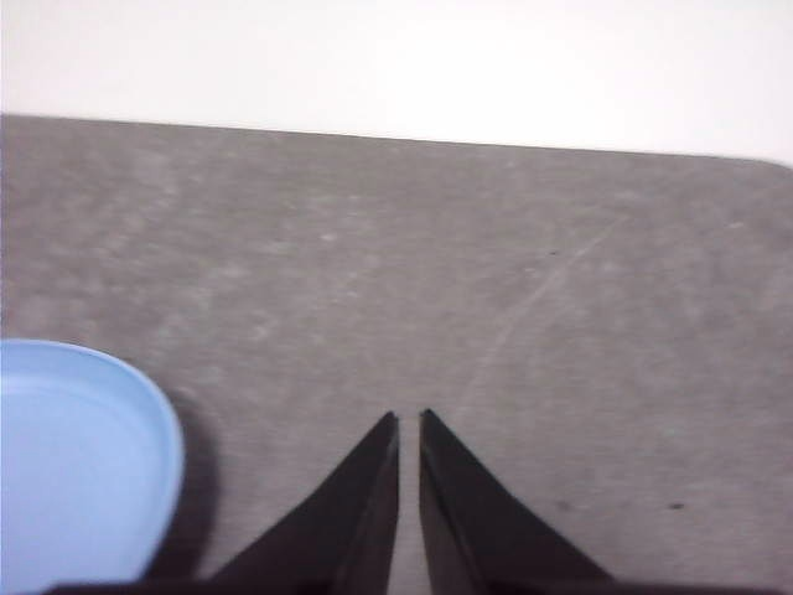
Getting the fingertips onto the blue plate seen at [74, 465] requires moving fifteen centimetres to the left, nine centimetres down and eleven centimetres forward.
